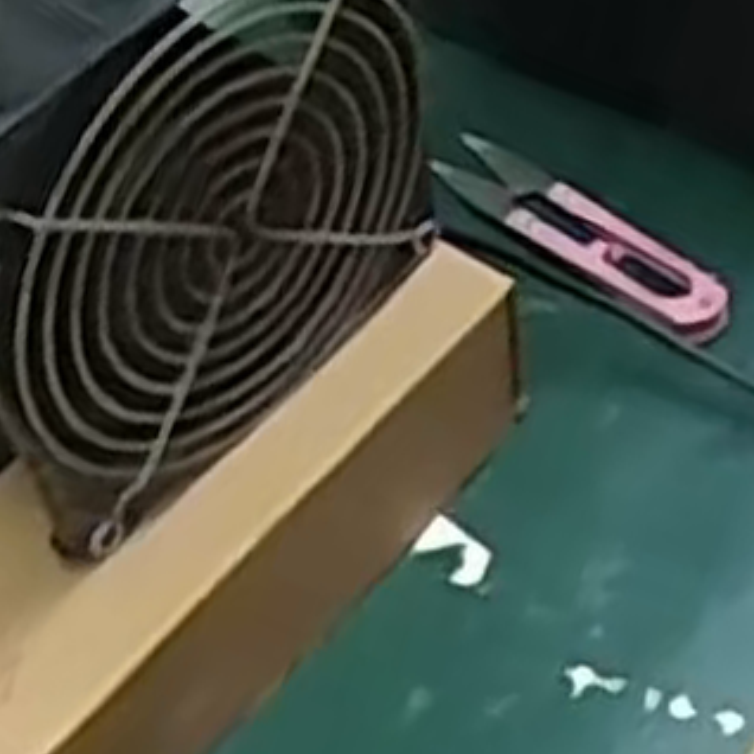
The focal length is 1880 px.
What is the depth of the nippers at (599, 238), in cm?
52.9
